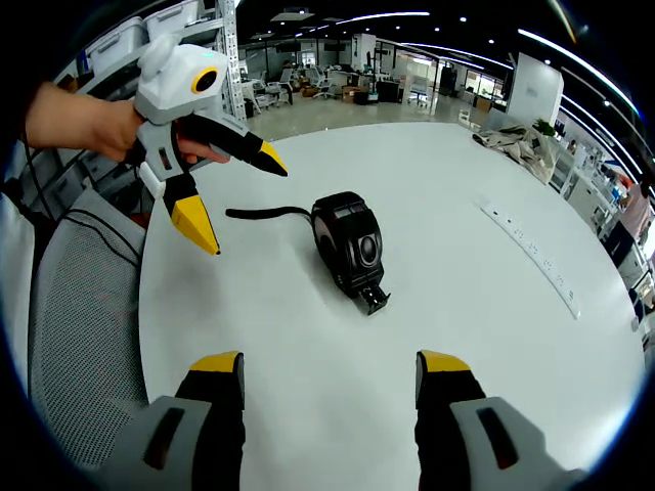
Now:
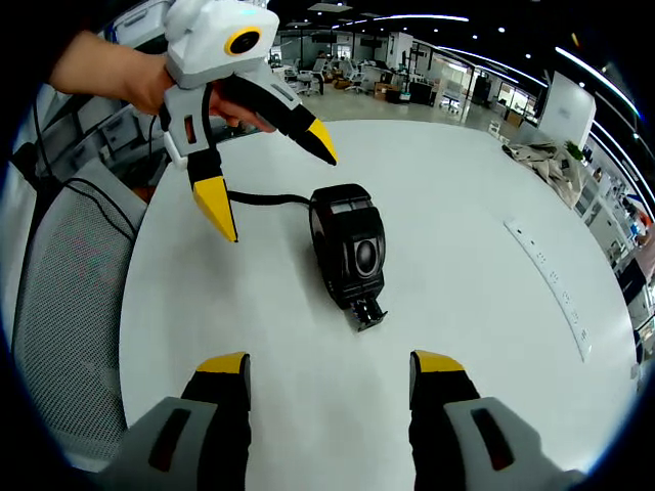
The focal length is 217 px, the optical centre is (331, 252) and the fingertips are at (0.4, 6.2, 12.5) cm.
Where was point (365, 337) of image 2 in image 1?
[375, 319]
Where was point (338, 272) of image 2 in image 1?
[345, 266]
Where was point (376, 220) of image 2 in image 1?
[372, 219]
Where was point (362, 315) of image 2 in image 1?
[370, 300]
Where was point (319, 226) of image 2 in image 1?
[325, 230]
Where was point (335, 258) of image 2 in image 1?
[341, 255]
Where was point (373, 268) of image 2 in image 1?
[374, 258]
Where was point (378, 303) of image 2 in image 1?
[381, 288]
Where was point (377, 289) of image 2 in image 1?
[378, 277]
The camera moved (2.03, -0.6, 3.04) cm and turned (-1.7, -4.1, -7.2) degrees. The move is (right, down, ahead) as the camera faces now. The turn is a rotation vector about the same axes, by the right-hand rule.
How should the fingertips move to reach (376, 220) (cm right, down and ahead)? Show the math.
In image 1: (372, 219)
Lens distortion: small
Corrected for the turn = (372, 219) rotated by (1.7, 4.1, 7.2) degrees = (393, 218)
Shift in x = 393 - 376 = 17 px
Pixels from centre = 393 - 331 = 62 px
Depth = (focal length * move right - pixels from centre * move ahead) / shift = (217 * 2.03 - 62 * 3.04) / 17 = (440.51 - 188.48) / 17 = 252.03 / 17 = 14.8 cm
Right of the camera = (x - centre x) * depth / focal length = (376 - 331) * 14.8 / 217 = 3.1 cm
Down from the camera = (y - centre y) * depth / focal length = (220 - 252) * 14.8 / 217 = -2.2 cm
Offset = (right, down, depth) - fingertips = (3.1, -2.2, 14.8) - (0.4, 6.2, 12.5) = (2.7, -8.4, 2.3) cm
Between the fingers? no
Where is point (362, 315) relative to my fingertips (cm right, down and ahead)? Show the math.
In image 1: (370, 300)
Lens distortion: small
Corrected for the turn = (370, 300) rotated by (1.7, 4.1, 7.2) degrees = (380, 299)
Shift in x = 380 - 362 = 18 px
Pixels from centre = 380 - 331 = 49 px
Depth = (focal length * move right - pixels from centre * move ahead) / shift = (217 * 2.03 - 49 * 3.04) / 18 = (440.51 - 148.96) / 18 = 291.55 / 18 = 16.2 cm
Right of the camera ≈ 2.4 cm
Down from the camera ≈ 4.9 cm
Offset = (right, down, depth) - fingertips = (2.4, 4.9, 16.2) - (0.4, 6.2, 12.5) = (2.0, -1.3, 3.7) cm
Between the fingers? no
